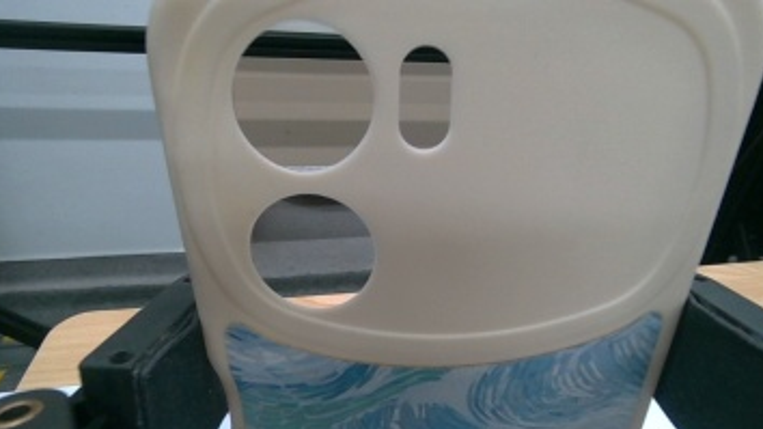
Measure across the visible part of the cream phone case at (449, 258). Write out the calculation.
Real span ≈ 7.5 cm
Endpoints: (188, 258), (699, 258)
Span in the image = 699 − 188 = 511 px
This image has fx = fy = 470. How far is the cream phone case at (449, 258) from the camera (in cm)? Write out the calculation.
Depth = focal length × real span ÷ span in the image = 470 × 7.5 ÷ 511 = 6.9 cm
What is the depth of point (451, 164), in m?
0.061
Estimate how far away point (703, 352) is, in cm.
7.3
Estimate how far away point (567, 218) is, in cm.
6.4
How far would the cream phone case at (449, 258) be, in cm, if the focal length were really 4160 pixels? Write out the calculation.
Depth = focal length × real span ÷ span in the image = 4160 × 7.5 ÷ 511 = 61.1 cm
